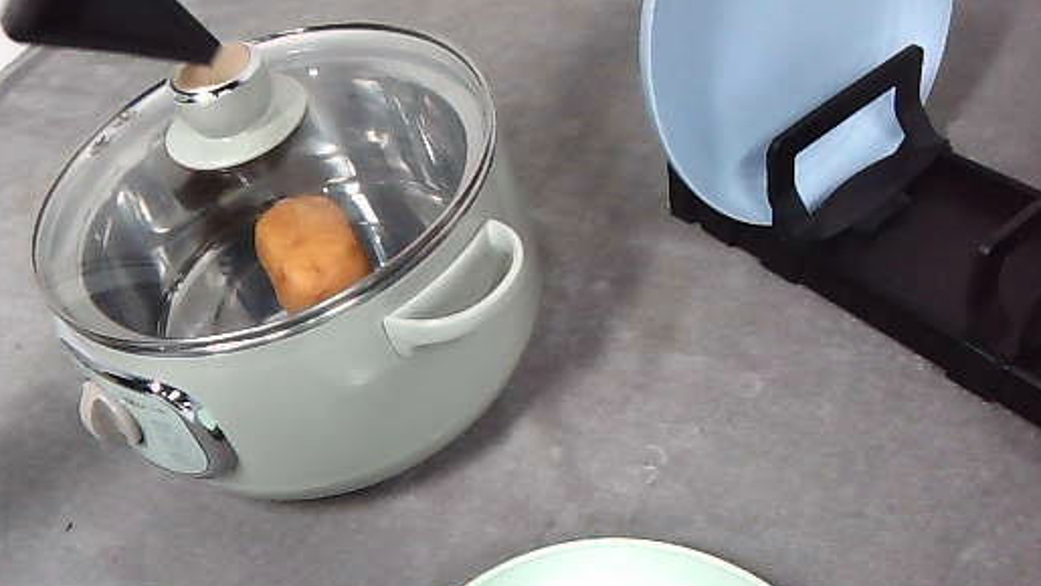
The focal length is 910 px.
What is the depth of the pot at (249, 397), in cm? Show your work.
Real size ≈ 22.5 cm
Edges: (62, 342), (517, 197)
Size in pixels = sqrt((517 - 62)^2 + (342 - 197)^2) = 478 px
Depth = focal length * real size / size in pixels = 910 * 22.5 / 478 = 42.8 cm
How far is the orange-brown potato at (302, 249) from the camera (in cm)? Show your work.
Real size ≈ 5.0 cm
Edges: (265, 269), (350, 226)
Size in pixels = sqrt((350 - 265)^2 + (269 - 226)^2) = 95 px
Depth = focal length * real size / size in pixels = 910 * 5.0 / 95 = 47.9 cm
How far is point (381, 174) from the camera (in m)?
0.534
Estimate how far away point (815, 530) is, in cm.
40.9
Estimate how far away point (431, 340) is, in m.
0.388
